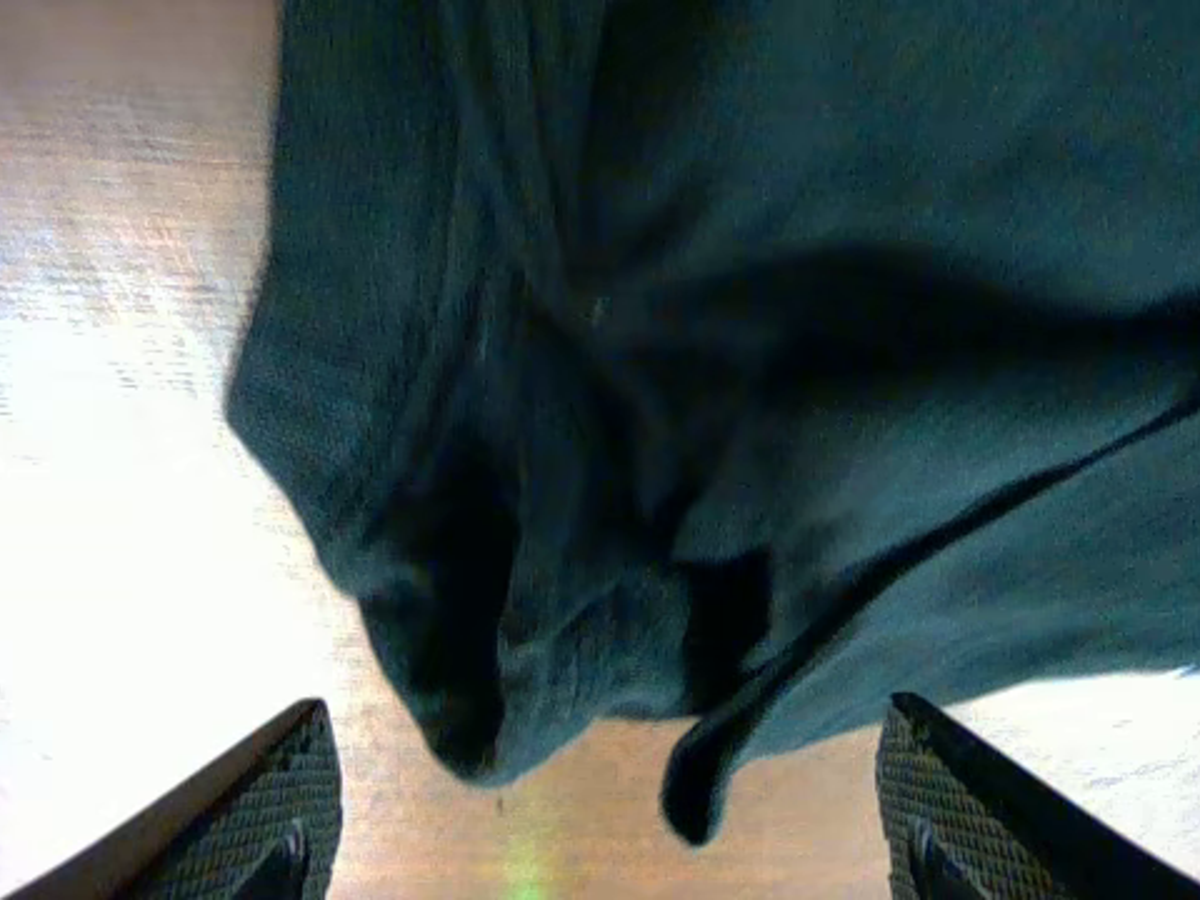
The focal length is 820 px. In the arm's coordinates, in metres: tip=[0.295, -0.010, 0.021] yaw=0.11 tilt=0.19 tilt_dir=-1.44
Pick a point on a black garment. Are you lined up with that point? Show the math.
Black garment: pixel (826, 371)
Where the gripper would land: (609, 642)
Error right in the picture ≈ 0.025 m
Error up in the picture ≈ 0.034 m
Picture right, in the arm's axes = (cos(yaw), sin(yaw)) = (cos(0.11), sin(0.11)) = (0.994, 0.110)
Picture up, in the arm's axes = (-sin(yaw), cos(yaw)) = (-0.110, 0.994)
Move = error right × picture right + error up × picture up = 0.025 × (0.994, 0.110) + 0.034 × (-0.110, 0.994) = (0.021, 0.037) m
Goal = tip + move = (0.295, -0.010) + (0.021, 0.037) = (0.316, 0.027) m
Length of the move = √(0.021² + 0.037²) = 0.043 m
Lined up (within 0.02 m)? 0.043 ≥ 0.02, so no
